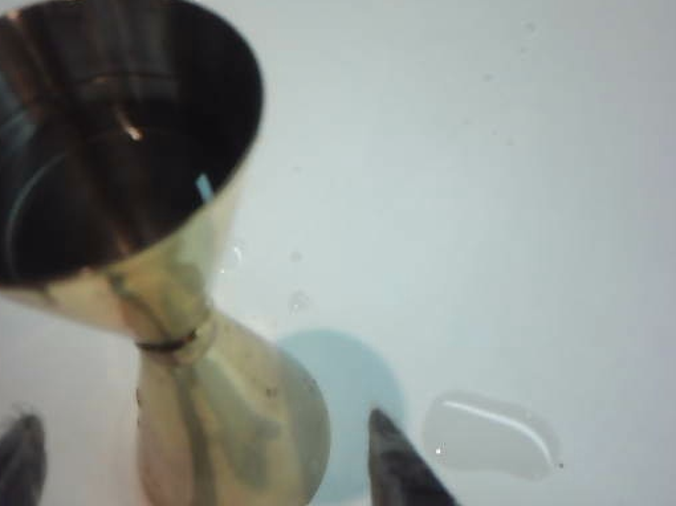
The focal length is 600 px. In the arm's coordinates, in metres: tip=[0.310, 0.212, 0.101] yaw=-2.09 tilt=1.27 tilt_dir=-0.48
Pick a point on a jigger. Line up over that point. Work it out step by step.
Jigger: pixel (98, 229)
Going straight down, the gripper lands at: (207, 420)
Offset right in the image ≈ -0.014 m
Offset up in the image ≈ 0.018 m
Image right, in the arm's axes = (cos(yaw), sin(yaw)) = (cos(-2.09), sin(-2.09)) = (-0.496, -0.868)
Image up, in the arm's axes = (-sin(yaw), cos(yaw)) = (0.868, -0.496)
Move = offset right × image right + offset up × image up = -0.014 × (-0.496, -0.868) + 0.018 × (0.868, -0.496) = (0.023, 0.003) m
New position = tip + move = (0.310, 0.212) + (0.023, 0.003) = (0.333, 0.215) m
Length of the move = √(0.023² + 0.003²) = 0.023 m
Lined up already (within 0.02 m)? 0.023 ≥ 0.02, so no
